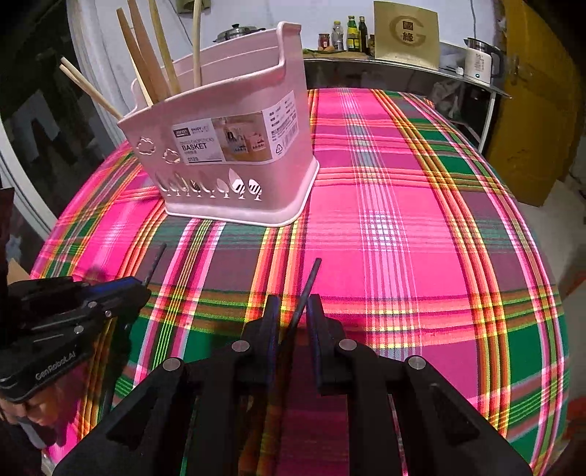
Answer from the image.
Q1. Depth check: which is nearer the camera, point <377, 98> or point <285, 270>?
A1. Point <285, 270>.

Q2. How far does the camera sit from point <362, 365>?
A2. 2.6 inches.

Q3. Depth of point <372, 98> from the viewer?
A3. 13.2 inches.

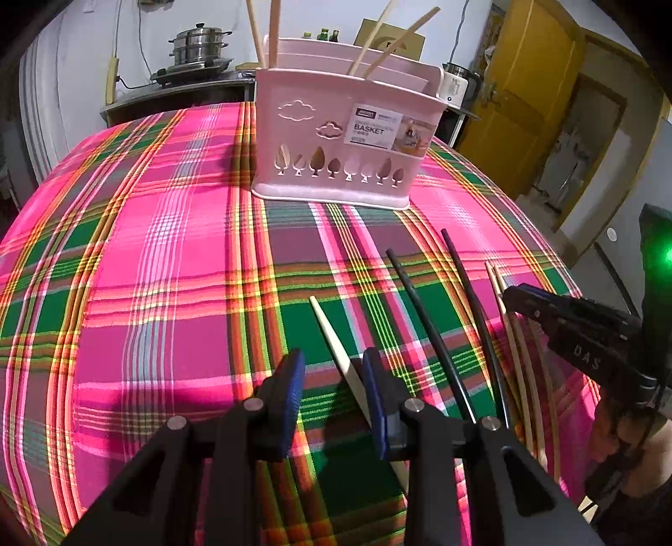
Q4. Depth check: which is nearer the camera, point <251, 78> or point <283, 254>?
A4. Point <283, 254>.

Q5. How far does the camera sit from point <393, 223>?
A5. 8.2 inches.

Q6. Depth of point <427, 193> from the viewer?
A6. 10.1 inches.

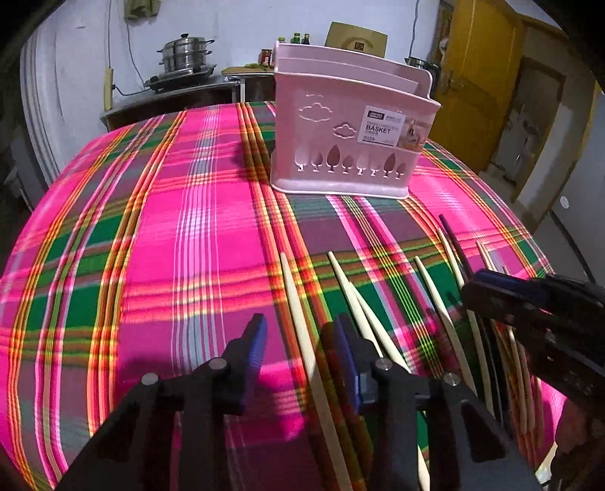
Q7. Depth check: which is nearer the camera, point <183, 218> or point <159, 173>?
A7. Point <183, 218>.

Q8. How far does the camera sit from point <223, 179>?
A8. 8.4 inches.

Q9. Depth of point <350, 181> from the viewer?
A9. 8.1 inches.

